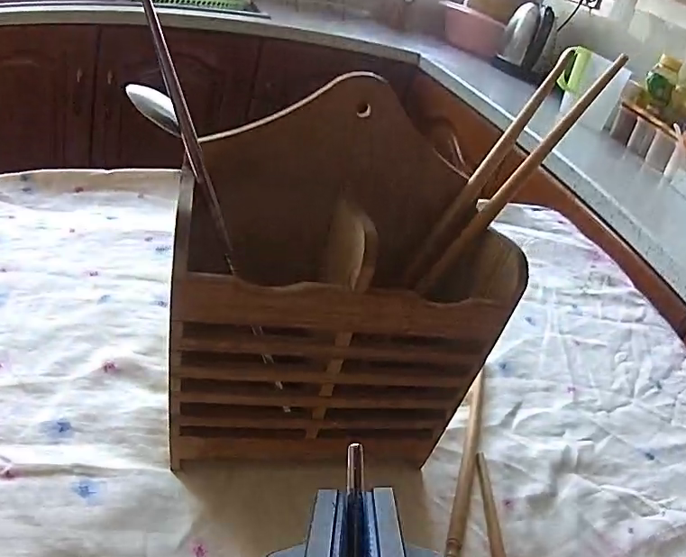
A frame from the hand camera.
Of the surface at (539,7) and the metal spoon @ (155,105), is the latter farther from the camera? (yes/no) no
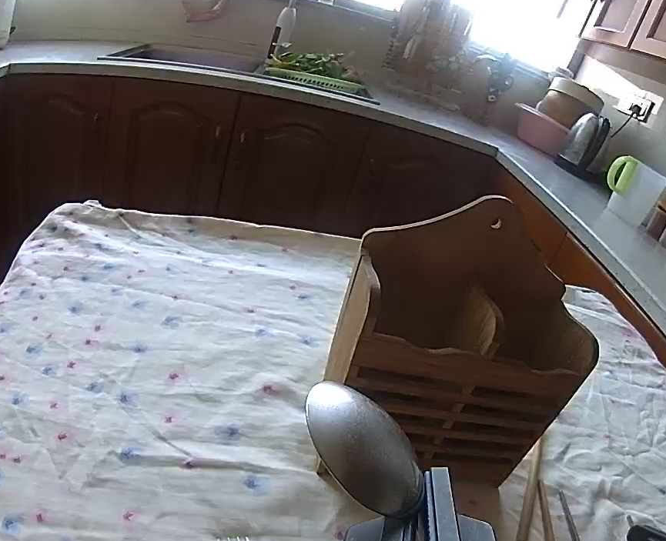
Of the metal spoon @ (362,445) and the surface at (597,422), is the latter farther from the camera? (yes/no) yes
